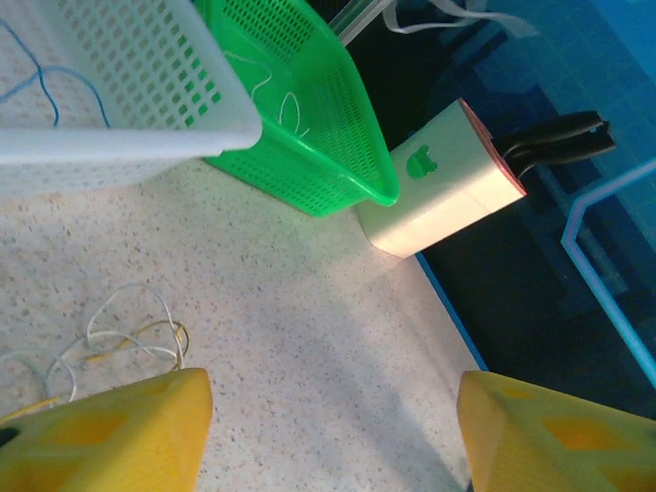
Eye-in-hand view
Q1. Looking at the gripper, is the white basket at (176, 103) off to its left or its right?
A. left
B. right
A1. A.

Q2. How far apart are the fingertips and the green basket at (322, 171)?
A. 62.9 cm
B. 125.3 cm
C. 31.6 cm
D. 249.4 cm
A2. C.

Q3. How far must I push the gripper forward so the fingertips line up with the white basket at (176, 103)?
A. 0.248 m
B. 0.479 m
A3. A.

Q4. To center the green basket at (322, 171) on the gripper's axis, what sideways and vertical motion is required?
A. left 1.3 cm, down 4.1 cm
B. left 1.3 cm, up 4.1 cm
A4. A.

